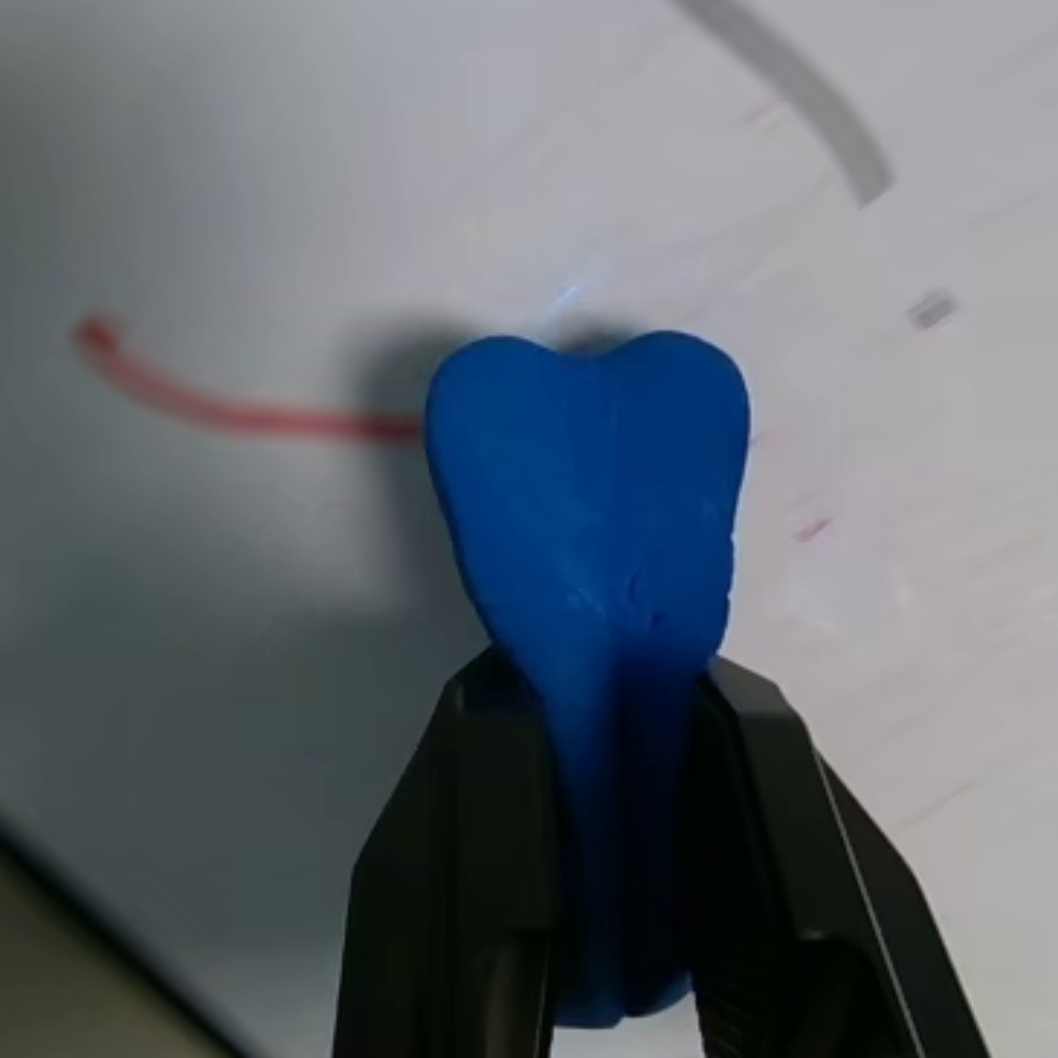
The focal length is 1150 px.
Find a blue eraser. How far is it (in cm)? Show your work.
Pixel: (586, 468)
Edges: (588, 357), (588, 1024)
Span in pixels = 1024 - 357 = 667 px
Real span ≈ 6.8 cm
Depth = focal length × real span / span in pixels = 1150 × 6.8 / 667 = 11.7 cm
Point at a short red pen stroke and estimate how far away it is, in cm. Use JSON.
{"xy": [143, 381], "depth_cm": 13.7}
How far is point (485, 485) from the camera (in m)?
0.112
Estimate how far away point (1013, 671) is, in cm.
14.0
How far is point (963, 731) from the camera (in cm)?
14.2
